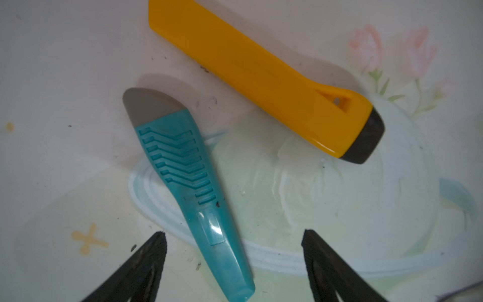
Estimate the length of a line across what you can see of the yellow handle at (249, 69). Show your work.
Actual size ≈ 13.4 cm
Endpoints: (149, 13), (359, 132)
Size in the image = √((359 - 149)² + (132 - 13)²) = 241 px
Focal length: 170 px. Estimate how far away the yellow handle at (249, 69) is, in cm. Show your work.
Distance = focal length · actual size / size in the image = 170 · 13.4 / 241 = 9.5 cm
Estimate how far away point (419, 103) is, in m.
0.121
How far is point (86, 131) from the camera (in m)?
0.107
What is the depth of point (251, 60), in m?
0.095
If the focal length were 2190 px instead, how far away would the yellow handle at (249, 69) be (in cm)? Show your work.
Distance = focal length · actual size / size in the image = 2190 · 13.4 / 241 = 121.8 cm
